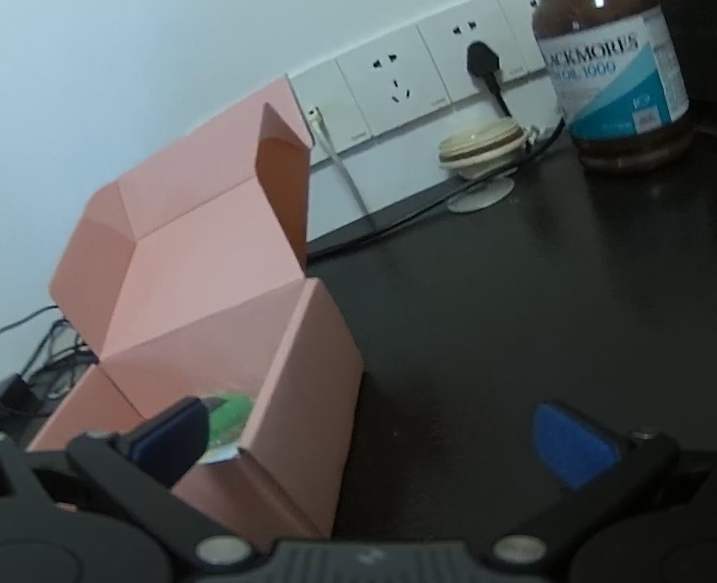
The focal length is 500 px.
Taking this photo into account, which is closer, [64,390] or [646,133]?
[646,133]

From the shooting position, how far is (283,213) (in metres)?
0.247

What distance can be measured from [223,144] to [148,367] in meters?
0.160

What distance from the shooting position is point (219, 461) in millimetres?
149

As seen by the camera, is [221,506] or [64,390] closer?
[221,506]

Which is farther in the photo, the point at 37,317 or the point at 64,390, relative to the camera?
the point at 37,317

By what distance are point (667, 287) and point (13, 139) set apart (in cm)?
65.9

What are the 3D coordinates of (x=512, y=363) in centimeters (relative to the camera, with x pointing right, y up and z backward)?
(6.9, -3.2, -21.5)

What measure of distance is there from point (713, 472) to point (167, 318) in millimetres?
279

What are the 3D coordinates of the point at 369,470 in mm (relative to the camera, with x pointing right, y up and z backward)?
(4, -75, -199)

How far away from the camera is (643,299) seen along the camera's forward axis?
0.204m

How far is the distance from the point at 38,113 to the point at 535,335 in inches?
22.46

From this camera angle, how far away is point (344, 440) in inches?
8.41

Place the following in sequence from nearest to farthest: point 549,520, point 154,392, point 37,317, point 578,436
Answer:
point 549,520
point 578,436
point 154,392
point 37,317

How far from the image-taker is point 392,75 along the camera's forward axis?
448 mm

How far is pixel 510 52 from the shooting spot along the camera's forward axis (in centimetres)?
43.0

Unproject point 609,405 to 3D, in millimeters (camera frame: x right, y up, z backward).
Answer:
(93, -43, -166)

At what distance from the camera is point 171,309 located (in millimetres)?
287

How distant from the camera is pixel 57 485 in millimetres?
78

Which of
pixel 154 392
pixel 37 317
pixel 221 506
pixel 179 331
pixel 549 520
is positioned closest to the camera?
pixel 549 520

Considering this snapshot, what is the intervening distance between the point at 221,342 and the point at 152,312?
2.39 inches

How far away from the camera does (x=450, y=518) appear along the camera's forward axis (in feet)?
0.523

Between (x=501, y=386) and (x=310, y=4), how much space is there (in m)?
0.401
